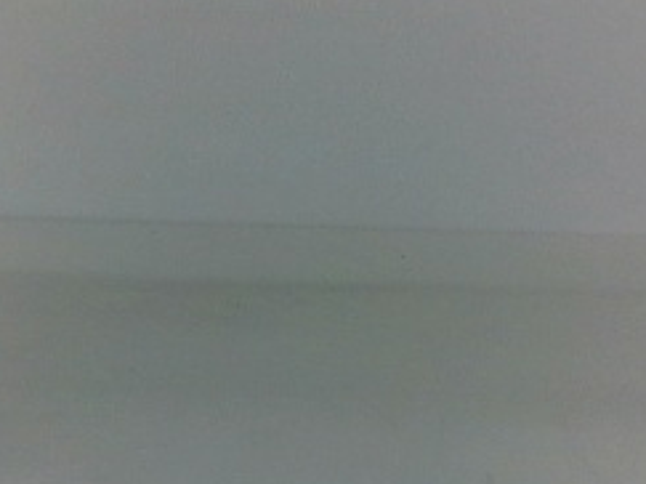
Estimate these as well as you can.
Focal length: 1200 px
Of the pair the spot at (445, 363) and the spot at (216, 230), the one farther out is the spot at (216, 230).
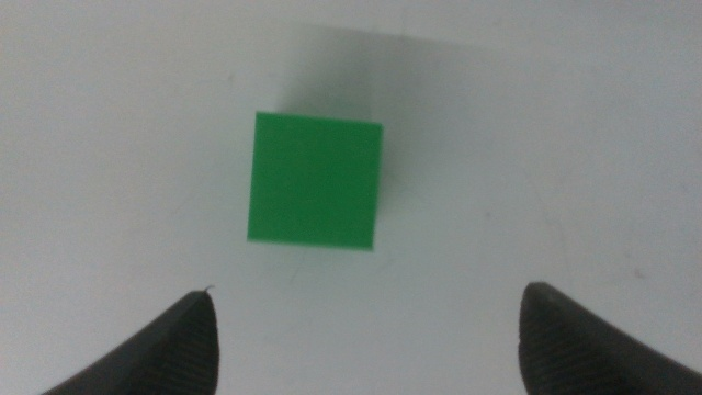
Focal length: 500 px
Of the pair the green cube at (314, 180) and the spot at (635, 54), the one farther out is the spot at (635, 54).
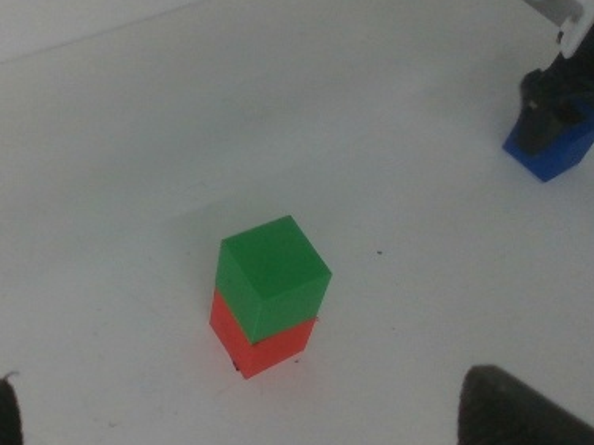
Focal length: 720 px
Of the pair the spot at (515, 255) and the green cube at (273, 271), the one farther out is the spot at (515, 255).
